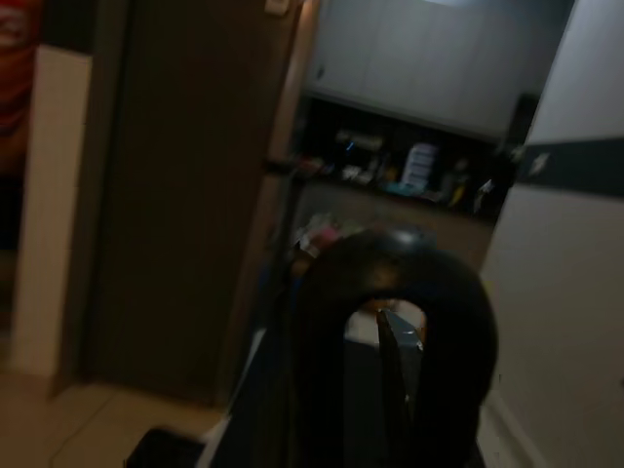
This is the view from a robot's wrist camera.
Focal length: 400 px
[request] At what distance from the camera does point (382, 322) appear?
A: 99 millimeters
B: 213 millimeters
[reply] A
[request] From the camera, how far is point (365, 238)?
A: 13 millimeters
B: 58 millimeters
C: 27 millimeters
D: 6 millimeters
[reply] B
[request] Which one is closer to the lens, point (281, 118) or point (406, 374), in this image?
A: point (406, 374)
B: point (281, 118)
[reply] A
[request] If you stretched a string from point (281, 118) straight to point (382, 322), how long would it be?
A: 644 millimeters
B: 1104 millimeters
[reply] B
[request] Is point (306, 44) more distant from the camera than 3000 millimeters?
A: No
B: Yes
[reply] A
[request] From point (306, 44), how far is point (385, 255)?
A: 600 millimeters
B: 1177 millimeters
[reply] B
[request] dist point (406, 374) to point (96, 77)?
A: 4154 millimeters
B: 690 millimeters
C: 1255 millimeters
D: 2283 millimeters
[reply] C
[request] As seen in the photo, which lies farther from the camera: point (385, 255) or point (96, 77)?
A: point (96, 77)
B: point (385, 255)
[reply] A
